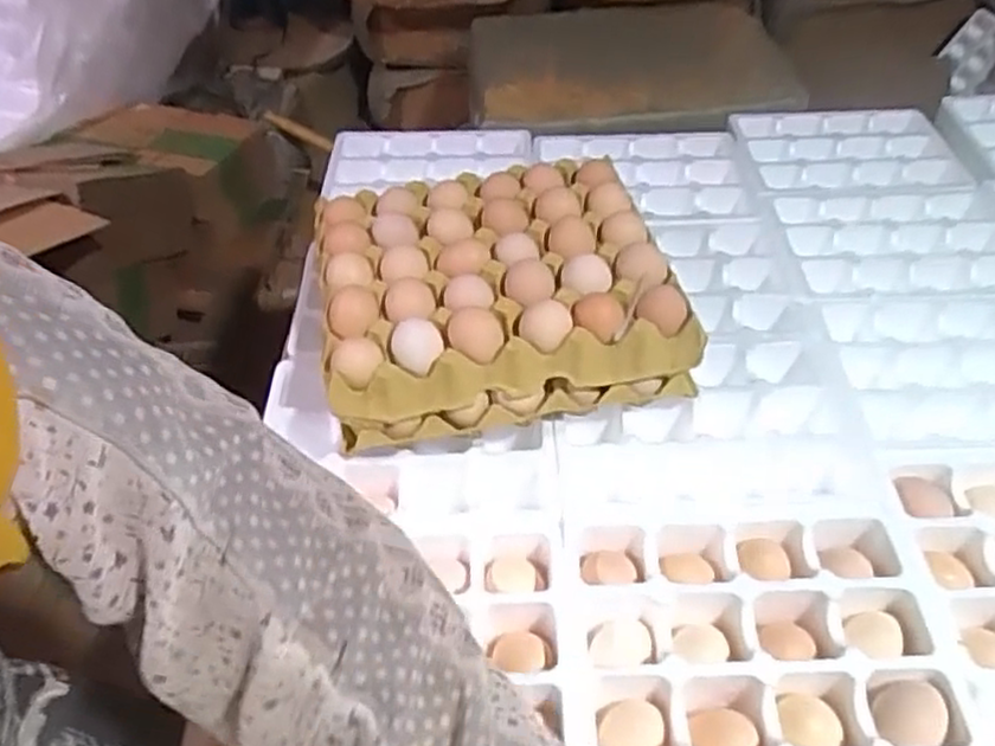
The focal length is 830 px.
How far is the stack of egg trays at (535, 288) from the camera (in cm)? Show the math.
Edge pixels: (323, 379), (694, 313)
Real size ≈ 32.0 cm
Size in pixels = √((694 − 323)² + (379 − 313)²) = 377 px
Depth = focal length × real size / size in pixels = 830 × 32.0 / 377 = 70.5 cm
